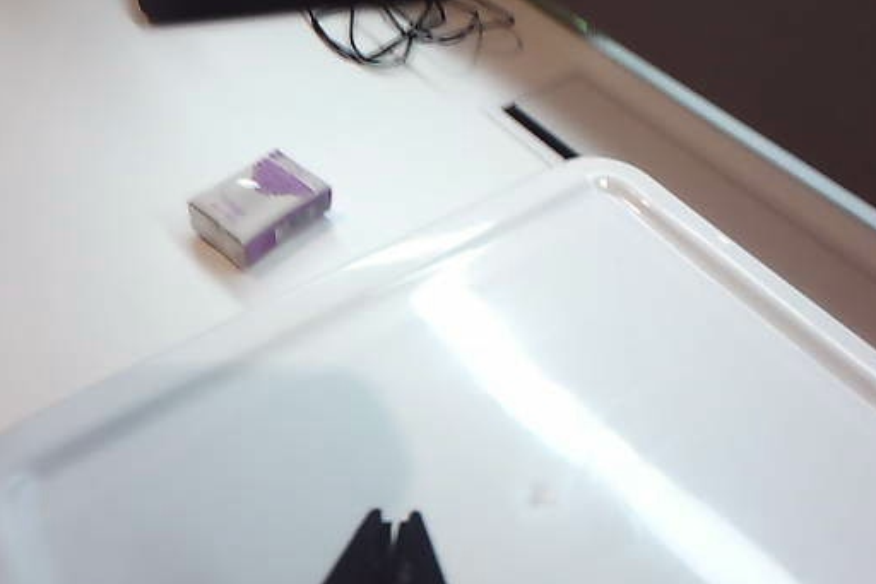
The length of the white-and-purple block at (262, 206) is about 7.8 cm.
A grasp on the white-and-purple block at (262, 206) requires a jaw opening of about 5.3 cm.
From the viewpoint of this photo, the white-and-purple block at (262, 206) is 49.1 cm away.
